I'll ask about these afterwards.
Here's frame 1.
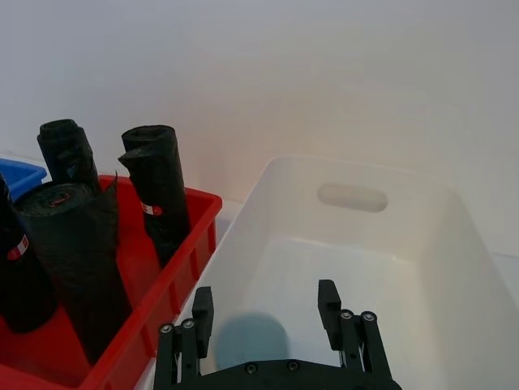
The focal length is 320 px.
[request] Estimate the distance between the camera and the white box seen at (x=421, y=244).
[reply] 348 mm
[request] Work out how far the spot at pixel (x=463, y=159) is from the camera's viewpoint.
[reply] 352 mm
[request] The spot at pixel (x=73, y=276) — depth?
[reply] 209 mm
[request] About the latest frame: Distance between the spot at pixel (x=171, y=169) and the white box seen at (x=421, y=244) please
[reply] 275 mm
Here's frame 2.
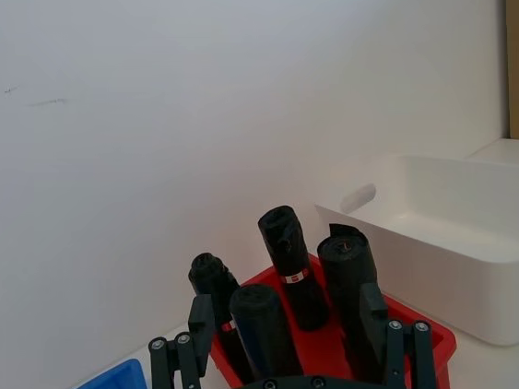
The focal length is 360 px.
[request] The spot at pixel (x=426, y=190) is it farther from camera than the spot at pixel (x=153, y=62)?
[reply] Yep
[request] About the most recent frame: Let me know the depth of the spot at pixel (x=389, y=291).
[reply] 456 mm
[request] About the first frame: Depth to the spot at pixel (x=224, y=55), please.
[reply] 378 mm
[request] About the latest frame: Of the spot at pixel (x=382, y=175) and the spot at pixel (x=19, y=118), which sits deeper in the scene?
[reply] The spot at pixel (x=382, y=175)
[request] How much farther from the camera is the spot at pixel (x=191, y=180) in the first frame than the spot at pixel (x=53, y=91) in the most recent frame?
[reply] 77 mm
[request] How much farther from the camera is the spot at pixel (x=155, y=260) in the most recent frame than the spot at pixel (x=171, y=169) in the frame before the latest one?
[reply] 219 mm
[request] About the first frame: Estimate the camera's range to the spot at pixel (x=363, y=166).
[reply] 344 mm
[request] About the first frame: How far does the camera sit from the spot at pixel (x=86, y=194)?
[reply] 204 mm
